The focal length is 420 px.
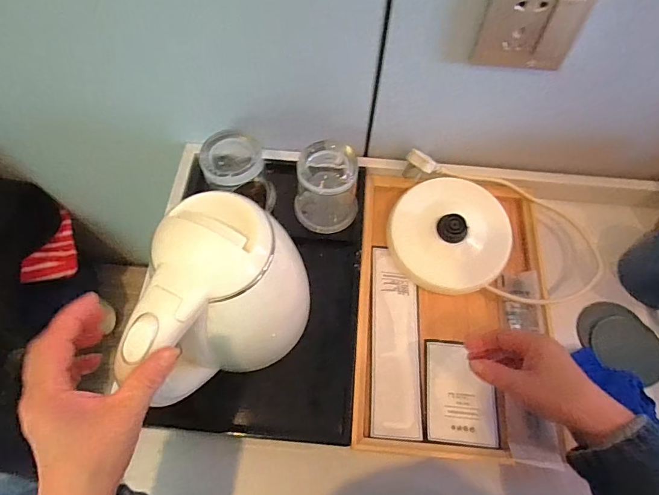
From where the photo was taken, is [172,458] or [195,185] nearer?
[172,458]

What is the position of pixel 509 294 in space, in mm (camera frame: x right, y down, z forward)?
(213, 56, 494)

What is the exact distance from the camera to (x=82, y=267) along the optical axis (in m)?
0.765

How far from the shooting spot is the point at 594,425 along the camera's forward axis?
0.321m

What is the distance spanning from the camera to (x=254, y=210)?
1.108 ft

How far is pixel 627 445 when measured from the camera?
308 mm

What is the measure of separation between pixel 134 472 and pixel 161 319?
8.99 inches

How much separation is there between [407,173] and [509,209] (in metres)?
0.148

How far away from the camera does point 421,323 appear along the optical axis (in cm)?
49.2

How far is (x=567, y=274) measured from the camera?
0.522 meters

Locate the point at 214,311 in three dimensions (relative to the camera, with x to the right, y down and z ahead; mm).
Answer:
(-95, 53, 346)

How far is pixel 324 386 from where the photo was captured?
43.8 centimetres

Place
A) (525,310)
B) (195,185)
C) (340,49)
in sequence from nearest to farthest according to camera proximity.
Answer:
(525,310)
(195,185)
(340,49)

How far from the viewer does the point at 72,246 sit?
0.715 metres

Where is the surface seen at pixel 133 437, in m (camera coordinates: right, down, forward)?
(-0.124, 0.121, 0.266)

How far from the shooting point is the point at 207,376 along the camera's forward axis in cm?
41.3

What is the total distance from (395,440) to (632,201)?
426 millimetres

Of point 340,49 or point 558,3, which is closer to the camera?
point 558,3

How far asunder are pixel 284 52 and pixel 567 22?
59.9cm

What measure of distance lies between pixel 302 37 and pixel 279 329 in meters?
0.634

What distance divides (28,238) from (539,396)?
731 millimetres

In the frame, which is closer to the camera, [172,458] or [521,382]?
[521,382]

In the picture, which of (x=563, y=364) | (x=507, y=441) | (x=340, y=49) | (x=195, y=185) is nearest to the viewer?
(x=563, y=364)
